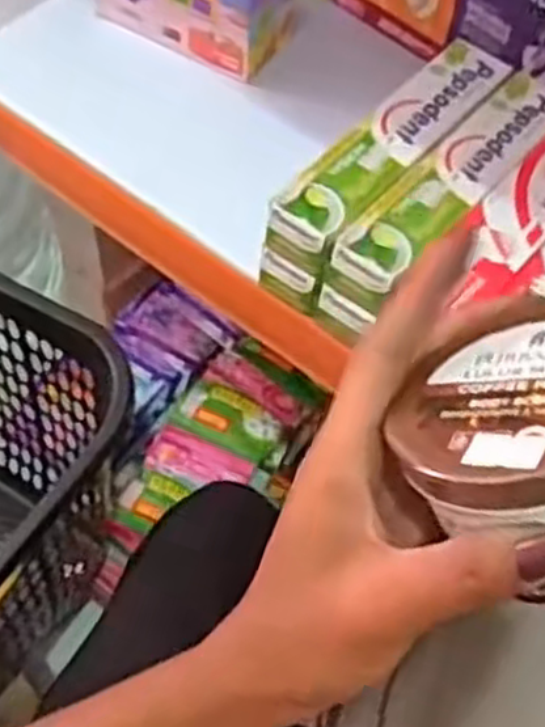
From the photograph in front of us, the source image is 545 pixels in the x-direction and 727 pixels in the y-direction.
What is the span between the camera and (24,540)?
1.958 ft

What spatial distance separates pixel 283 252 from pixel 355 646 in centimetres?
35.3

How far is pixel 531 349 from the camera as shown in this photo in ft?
0.91

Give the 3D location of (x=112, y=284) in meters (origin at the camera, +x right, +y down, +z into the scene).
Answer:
(-0.207, -0.097, 1.233)

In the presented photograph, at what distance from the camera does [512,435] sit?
249 millimetres

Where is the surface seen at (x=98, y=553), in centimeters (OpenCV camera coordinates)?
(-17.3, 19.2, 91.9)

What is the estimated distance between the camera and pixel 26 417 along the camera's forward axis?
0.86 m

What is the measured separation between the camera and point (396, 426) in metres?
0.28

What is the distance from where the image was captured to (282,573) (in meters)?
0.28

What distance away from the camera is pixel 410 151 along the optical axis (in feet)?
1.92

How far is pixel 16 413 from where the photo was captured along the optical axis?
0.87m

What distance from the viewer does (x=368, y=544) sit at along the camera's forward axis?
26.8 cm

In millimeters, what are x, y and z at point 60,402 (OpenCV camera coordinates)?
(-179, 36, 796)
